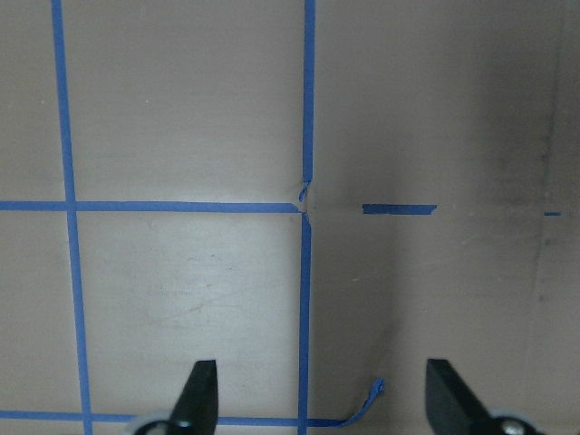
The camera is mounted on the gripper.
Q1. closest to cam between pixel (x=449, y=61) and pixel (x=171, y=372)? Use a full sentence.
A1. Out of pixel (x=449, y=61) and pixel (x=171, y=372), closest to the camera is pixel (x=449, y=61).

